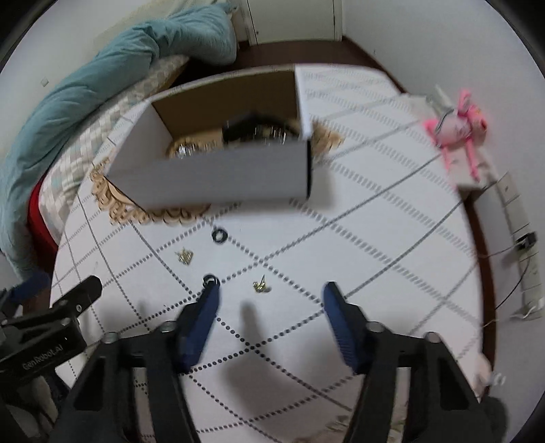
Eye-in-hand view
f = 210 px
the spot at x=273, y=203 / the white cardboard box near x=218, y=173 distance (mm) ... 57
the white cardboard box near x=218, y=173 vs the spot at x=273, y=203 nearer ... white cardboard box near x=218, y=173
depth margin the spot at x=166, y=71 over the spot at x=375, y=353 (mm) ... 454
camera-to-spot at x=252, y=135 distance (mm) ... 210
